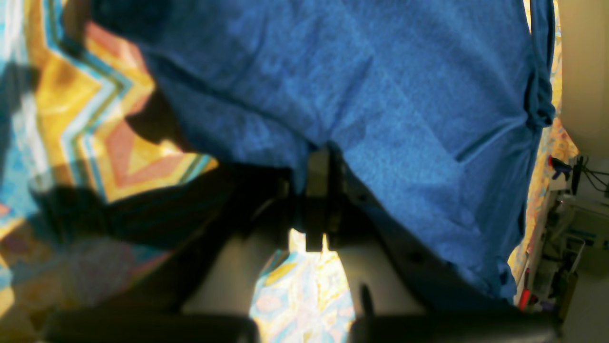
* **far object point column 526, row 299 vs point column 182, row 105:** Point column 526, row 299
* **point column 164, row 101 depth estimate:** 8.0 centimeters
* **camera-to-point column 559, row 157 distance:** 76.9 centimeters
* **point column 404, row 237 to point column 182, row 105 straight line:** 7.7 centimeters
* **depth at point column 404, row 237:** 7.0 centimeters
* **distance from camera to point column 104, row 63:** 7.1 centimeters
